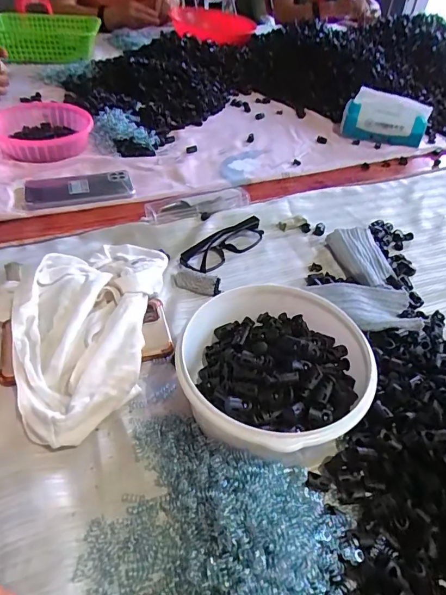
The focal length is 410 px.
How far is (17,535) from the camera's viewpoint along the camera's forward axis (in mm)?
298

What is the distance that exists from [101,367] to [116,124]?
30.81 inches

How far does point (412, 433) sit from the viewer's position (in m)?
0.34

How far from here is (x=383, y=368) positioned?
39.1 cm

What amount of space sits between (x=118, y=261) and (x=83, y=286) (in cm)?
6.6

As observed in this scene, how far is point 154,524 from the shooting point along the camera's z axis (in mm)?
311

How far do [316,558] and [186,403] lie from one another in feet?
0.53

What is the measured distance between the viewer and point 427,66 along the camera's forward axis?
3.310 feet

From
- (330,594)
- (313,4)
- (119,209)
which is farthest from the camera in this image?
(313,4)

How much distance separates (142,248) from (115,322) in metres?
0.17

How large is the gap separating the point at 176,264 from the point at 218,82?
2.972ft

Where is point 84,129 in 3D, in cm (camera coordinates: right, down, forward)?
(-30.2, -36.6, 89.4)

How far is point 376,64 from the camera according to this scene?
0.97 metres

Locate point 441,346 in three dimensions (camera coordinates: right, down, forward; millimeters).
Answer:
(224, 50, 421)

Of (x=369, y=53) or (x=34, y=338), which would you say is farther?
(x=369, y=53)

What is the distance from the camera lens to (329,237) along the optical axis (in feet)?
1.87

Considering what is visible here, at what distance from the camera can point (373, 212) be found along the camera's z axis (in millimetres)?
653

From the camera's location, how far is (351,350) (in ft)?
1.25

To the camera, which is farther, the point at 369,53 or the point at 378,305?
the point at 369,53

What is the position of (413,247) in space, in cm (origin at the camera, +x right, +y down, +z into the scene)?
(27.1, -7.1, 58.6)

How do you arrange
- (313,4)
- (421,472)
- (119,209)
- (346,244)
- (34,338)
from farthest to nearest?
(313,4)
(119,209)
(346,244)
(34,338)
(421,472)

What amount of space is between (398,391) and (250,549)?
0.620 ft
